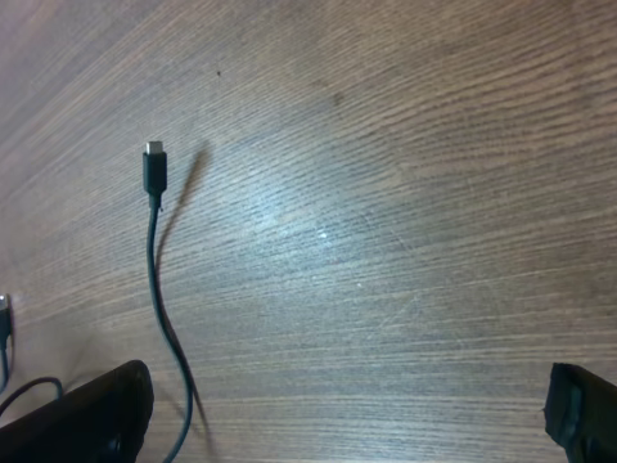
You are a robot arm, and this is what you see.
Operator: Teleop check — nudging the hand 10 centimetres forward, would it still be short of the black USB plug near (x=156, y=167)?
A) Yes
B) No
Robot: A) Yes
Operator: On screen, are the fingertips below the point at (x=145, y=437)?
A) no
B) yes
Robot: A) no
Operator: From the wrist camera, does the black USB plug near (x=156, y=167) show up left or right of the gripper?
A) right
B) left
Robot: B) left
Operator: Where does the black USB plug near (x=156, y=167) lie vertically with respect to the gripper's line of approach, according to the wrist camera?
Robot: 0.3 centimetres up
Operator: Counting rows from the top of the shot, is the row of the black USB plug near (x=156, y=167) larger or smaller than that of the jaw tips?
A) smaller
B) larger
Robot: A) smaller
